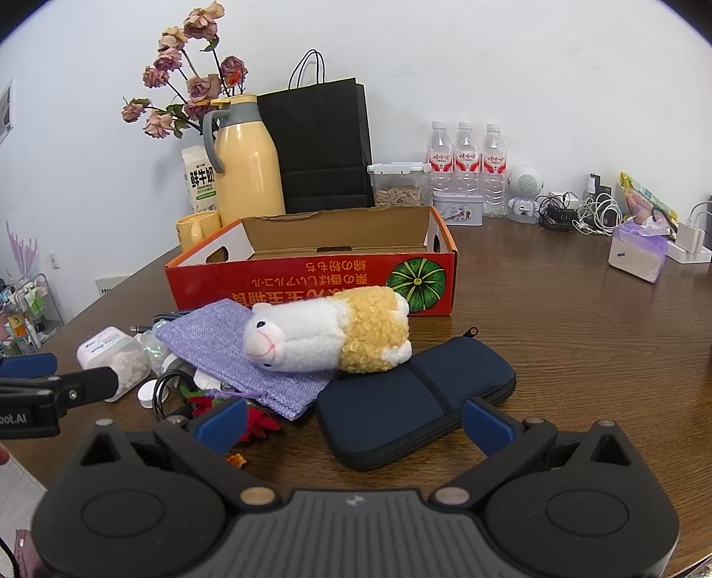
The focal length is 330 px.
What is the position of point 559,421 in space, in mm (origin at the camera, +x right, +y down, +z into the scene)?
(148, 74, 201)

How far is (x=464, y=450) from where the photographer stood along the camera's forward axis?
7.63 inches

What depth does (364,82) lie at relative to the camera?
642 mm

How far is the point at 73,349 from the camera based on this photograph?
342 millimetres

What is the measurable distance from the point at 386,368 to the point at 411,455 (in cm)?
6.1

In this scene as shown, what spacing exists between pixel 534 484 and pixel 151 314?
1.591 ft

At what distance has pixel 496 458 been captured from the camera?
69 mm

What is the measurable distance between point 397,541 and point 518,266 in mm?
485

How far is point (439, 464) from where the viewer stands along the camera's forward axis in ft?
0.613

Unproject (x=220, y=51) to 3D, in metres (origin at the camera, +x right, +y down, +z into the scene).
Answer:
(-0.377, -0.743, 0.627)

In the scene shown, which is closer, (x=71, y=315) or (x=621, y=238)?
(x=621, y=238)

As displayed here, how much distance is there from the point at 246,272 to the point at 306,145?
46.5 cm

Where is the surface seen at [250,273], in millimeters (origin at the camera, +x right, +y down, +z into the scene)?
(-112, -50, 333)

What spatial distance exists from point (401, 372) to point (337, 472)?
0.080 m

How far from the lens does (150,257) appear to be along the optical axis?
1.016 m

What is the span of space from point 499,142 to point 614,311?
1.650 feet

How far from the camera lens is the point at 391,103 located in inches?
26.01

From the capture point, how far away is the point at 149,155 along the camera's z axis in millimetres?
821

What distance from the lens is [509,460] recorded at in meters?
0.067

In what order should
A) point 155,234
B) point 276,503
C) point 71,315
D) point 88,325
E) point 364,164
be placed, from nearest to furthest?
point 276,503
point 88,325
point 364,164
point 155,234
point 71,315

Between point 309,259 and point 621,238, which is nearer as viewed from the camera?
point 309,259

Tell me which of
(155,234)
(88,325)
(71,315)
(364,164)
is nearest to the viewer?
(88,325)
